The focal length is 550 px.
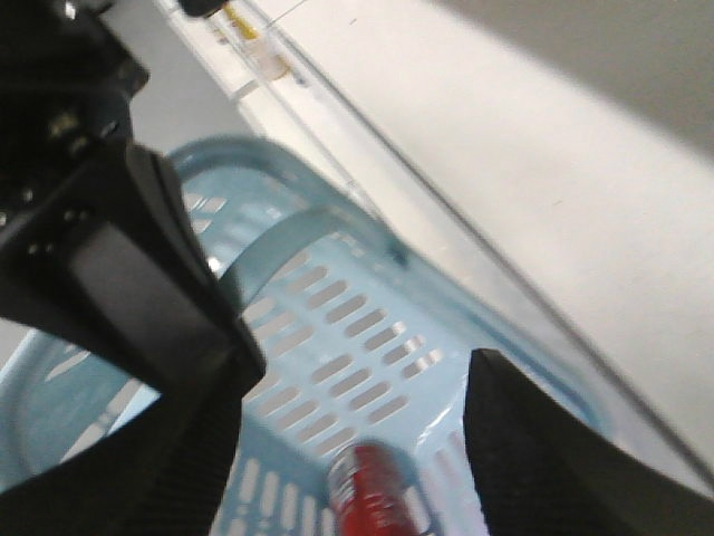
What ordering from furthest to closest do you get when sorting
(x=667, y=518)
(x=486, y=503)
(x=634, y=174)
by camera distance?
(x=634, y=174) > (x=486, y=503) > (x=667, y=518)

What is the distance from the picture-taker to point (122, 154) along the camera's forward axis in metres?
0.131

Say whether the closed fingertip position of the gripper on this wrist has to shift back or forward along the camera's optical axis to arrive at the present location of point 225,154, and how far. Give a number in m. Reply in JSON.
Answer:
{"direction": "forward", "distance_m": 0.126}

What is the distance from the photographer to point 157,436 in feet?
0.263

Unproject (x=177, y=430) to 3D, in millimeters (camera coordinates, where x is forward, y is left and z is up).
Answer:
(82, 26, -26)

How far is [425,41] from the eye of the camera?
0.568 m

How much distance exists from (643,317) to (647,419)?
58mm

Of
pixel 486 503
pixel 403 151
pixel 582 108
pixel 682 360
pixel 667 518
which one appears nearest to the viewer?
pixel 667 518

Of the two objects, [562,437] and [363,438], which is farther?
[363,438]

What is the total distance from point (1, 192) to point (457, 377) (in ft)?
1.053

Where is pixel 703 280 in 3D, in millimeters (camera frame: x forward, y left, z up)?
(317, -199, -17)

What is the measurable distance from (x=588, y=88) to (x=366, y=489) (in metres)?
0.347

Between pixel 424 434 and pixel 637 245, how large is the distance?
19.4 cm

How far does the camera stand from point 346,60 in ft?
1.958

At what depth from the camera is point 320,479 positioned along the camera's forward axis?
391 millimetres

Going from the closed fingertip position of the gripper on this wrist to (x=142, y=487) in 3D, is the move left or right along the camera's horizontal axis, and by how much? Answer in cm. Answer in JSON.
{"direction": "left", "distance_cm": 2.6}

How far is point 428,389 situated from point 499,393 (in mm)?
310

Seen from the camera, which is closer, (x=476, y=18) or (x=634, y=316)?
(x=634, y=316)

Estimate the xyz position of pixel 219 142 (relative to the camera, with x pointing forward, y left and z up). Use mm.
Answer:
(242, 60, 48)

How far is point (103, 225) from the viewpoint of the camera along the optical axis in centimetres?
13.4

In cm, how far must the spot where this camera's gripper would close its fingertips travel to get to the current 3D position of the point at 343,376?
27.7

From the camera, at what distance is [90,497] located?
6.4 centimetres

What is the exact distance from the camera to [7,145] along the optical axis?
0.125 meters

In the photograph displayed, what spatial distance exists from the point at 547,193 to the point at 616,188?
4.4 cm

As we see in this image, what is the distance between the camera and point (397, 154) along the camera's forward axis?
1.568 ft

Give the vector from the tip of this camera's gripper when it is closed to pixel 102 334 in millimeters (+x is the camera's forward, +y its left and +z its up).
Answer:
(21, 65, 9)

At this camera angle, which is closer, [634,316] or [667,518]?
[667,518]
